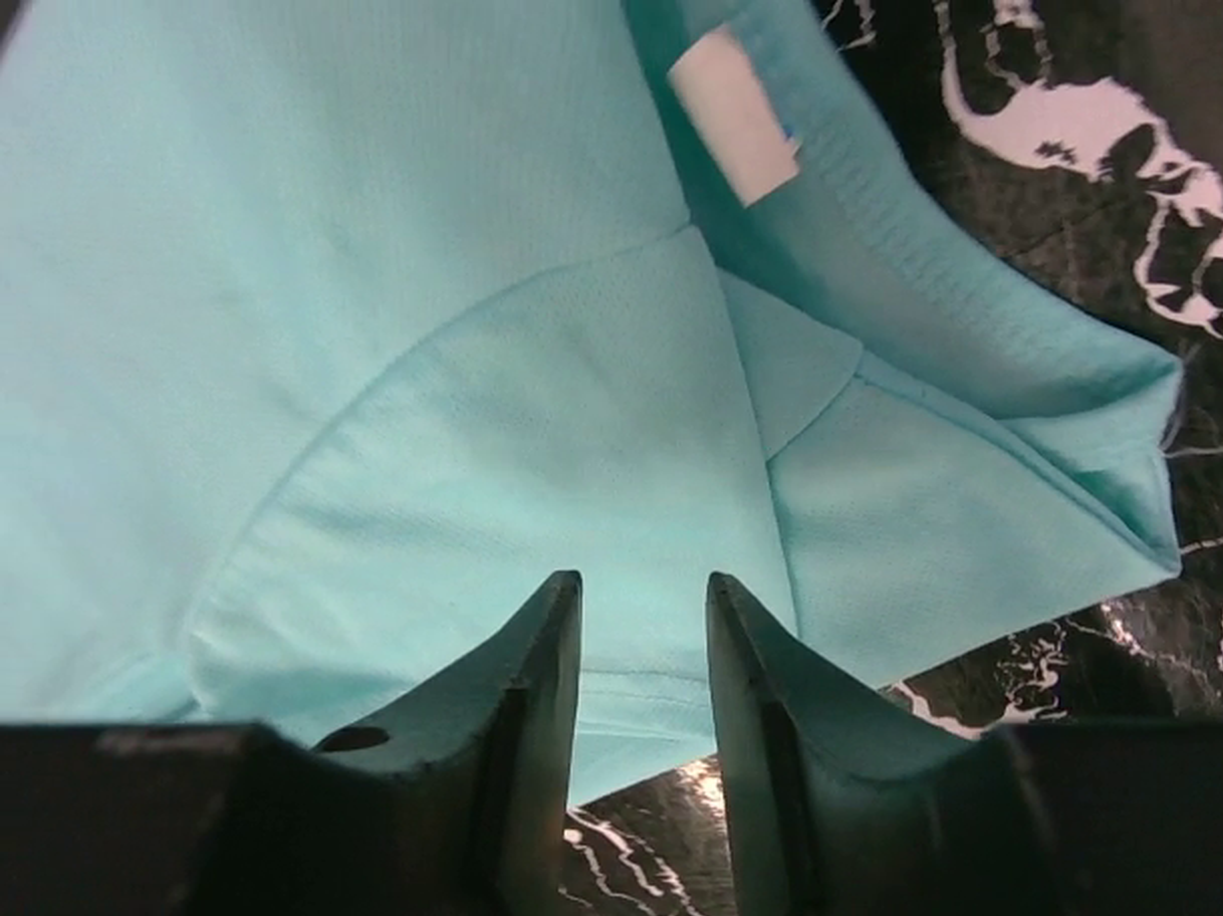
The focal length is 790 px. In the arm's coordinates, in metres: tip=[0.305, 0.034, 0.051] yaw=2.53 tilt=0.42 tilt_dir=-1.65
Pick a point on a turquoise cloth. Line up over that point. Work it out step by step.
Turquoise cloth: at (398, 320)
Going straight down, the gripper lands at: (673, 509)
Gap right in the picture ≈ -0.058 m
Gap up in the picture ≈ 0.041 m
Picture right, in the arm's axes = (cos(yaw), sin(yaw)) = (cos(2.53), sin(2.53)) = (-0.819, 0.574)
Picture up, in the arm's axes = (-sin(yaw), cos(yaw)) = (-0.574, -0.819)
Move = gap right × picture right + gap up × picture up = -0.058 × (-0.819, 0.574) + 0.041 × (-0.574, -0.819) = (0.024, -0.067) m
New position = tip + move = (0.305, 0.034) + (0.024, -0.067) = (0.329, -0.033) m
Length of the move = √(0.024² + (-0.067)²) = 0.071 m
Lined up already (within 0.02 m)? 0.071 ≥ 0.02, so no
